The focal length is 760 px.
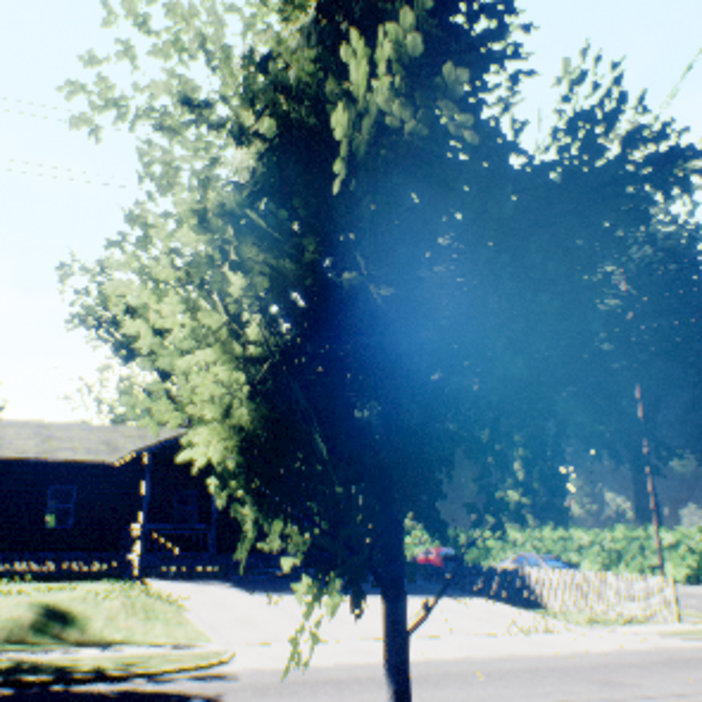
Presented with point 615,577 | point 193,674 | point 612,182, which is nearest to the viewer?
point 612,182

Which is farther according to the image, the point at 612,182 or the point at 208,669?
the point at 208,669

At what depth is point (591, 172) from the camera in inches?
206

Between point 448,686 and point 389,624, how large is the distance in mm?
9097

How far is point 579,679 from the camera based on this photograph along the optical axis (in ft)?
45.0

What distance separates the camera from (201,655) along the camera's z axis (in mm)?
15074

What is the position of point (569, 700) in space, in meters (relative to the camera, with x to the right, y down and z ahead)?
(3.15, 5.00, 11.92)

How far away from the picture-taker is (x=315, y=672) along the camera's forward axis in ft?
45.7

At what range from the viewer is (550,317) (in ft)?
13.7

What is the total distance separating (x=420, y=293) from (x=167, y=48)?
2.31m

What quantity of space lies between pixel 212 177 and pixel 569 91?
7.88 feet

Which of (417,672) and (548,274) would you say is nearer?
(548,274)

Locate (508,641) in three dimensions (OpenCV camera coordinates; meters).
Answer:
(3.45, 6.33, 18.03)

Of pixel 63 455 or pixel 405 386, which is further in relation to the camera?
pixel 63 455

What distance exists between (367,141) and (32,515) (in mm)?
29607

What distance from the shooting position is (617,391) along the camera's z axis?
4.91 meters

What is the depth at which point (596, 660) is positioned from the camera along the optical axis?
1581 centimetres

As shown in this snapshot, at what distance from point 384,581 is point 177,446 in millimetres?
24252

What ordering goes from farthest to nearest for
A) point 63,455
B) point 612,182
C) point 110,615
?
point 63,455
point 110,615
point 612,182

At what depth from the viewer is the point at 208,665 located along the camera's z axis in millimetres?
14196

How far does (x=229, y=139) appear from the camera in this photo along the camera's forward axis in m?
4.70

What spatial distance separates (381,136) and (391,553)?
2490 millimetres

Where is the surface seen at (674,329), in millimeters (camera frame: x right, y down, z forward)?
(2263, -191, 5490)
